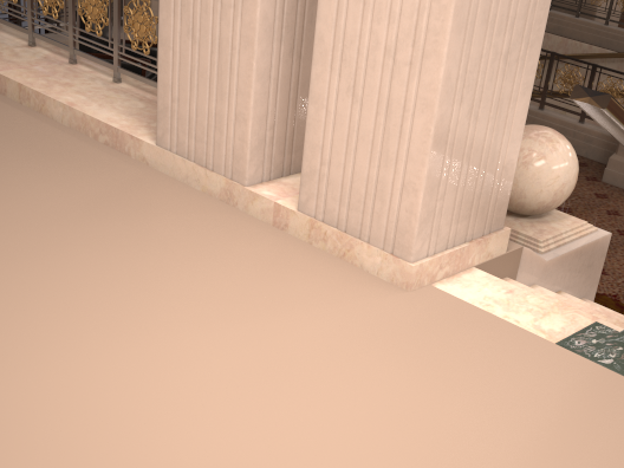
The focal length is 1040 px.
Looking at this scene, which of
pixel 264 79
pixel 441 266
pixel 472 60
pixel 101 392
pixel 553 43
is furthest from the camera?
pixel 553 43

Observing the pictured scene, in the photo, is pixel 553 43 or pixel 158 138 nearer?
pixel 158 138

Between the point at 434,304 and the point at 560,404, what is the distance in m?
0.84

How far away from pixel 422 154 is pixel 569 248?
1.59m

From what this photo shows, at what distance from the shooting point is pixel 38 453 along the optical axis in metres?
3.22

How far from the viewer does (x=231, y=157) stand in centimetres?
521

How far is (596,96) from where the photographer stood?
391 cm

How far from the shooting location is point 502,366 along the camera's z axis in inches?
159

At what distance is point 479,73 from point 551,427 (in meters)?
1.54

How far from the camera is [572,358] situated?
13.6ft

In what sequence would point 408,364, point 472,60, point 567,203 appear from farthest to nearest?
point 567,203, point 472,60, point 408,364

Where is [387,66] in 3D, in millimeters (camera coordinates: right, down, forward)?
(306, -669, 4408)

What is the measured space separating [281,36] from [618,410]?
2349 mm

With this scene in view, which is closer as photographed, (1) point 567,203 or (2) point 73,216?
(2) point 73,216

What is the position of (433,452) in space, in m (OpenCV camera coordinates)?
(0.41, 0.73, 3.44)

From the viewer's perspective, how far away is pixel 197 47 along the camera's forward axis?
5203 mm

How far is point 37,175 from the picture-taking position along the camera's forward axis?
17.7 ft

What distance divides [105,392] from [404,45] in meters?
1.84

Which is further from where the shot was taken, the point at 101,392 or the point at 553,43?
the point at 553,43

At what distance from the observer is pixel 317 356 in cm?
396

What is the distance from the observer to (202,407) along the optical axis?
11.7 feet

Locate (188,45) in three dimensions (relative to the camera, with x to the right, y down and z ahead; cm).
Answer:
(-60, -90, 524)

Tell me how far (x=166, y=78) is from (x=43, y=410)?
7.89 feet
